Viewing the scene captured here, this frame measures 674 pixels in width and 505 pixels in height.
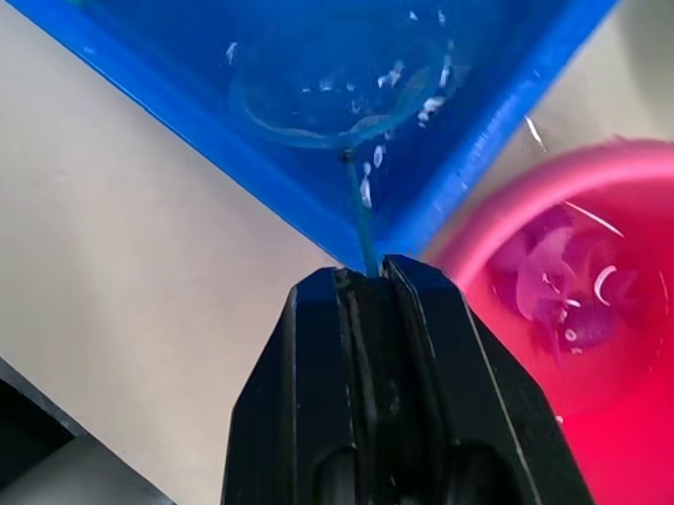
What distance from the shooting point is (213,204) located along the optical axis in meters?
0.219

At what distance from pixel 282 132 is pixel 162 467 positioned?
0.506 feet

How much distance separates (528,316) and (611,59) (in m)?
0.099

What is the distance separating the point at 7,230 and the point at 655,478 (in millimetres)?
264

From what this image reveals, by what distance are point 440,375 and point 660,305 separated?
166mm

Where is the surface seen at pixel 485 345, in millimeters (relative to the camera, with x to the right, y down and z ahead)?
(18, 11, 66)

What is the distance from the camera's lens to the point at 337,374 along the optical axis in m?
0.062

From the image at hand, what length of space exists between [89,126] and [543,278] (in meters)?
0.188

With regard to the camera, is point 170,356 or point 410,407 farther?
point 170,356

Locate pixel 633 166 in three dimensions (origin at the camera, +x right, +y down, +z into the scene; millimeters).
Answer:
(75, -22, 137)

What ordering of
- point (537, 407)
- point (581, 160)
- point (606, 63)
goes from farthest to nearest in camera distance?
point (606, 63) → point (581, 160) → point (537, 407)

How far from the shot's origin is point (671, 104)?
197 millimetres

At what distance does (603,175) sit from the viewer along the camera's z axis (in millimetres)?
137

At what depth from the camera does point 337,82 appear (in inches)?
7.42

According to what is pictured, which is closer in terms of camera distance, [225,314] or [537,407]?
[537,407]

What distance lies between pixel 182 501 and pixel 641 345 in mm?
198

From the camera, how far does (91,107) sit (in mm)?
218

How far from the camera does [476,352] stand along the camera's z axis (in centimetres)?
6.5

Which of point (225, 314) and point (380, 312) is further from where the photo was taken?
point (225, 314)

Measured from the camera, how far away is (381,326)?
0.073 meters

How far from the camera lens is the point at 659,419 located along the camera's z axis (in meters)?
0.185

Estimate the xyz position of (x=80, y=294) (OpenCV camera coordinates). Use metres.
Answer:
(-0.111, 0.018, 0.227)

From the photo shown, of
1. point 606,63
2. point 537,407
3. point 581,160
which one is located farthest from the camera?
point 606,63
